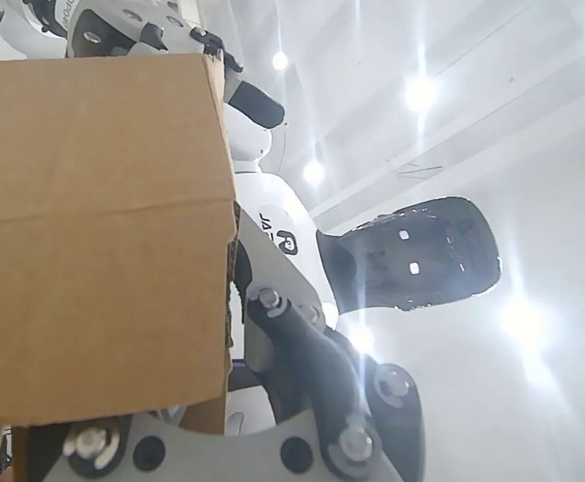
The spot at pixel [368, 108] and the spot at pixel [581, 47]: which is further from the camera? The spot at pixel [368, 108].
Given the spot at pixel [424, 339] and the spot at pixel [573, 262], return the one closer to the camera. The spot at pixel [573, 262].
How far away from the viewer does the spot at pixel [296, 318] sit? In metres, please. Around 0.09 m.
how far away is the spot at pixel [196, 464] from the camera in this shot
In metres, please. Around 0.06 m.
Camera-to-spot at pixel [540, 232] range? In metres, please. Around 4.14 m.
